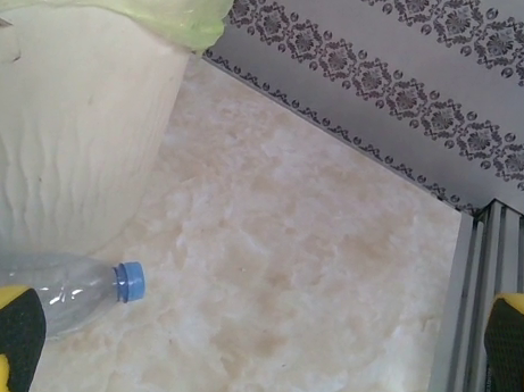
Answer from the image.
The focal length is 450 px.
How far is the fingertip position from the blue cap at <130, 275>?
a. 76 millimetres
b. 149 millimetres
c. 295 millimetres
c
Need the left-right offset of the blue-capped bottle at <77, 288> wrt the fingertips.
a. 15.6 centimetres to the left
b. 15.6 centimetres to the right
a
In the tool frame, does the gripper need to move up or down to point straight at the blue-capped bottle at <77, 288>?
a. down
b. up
a
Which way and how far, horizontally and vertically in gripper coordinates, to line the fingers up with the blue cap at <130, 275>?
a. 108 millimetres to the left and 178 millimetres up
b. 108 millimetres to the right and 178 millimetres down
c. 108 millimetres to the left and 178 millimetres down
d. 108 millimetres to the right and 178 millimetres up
c
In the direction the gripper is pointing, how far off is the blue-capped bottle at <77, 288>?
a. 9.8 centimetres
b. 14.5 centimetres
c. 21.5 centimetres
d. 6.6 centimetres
c
